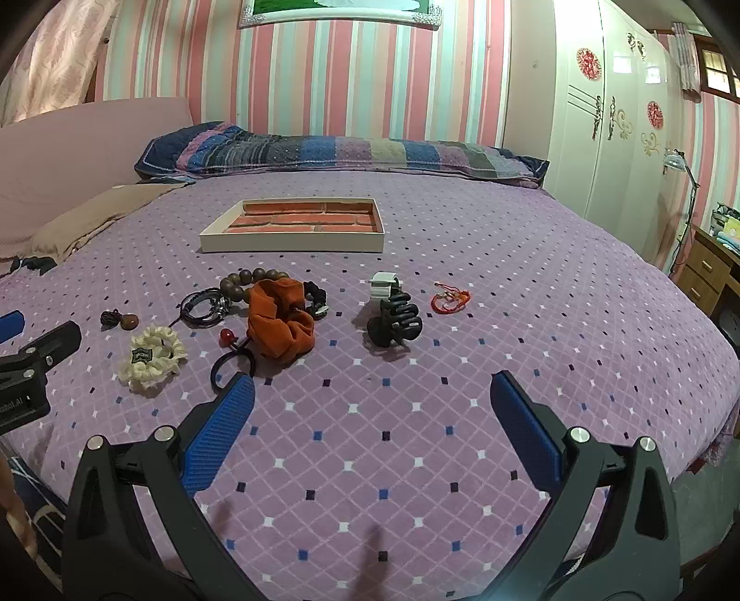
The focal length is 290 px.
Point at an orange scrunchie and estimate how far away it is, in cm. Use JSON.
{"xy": [278, 326], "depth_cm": 23.5}
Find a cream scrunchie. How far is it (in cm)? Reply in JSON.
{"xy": [160, 341], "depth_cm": 24.1}
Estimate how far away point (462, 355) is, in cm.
27.8
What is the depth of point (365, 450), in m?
0.198
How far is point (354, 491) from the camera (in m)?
0.171
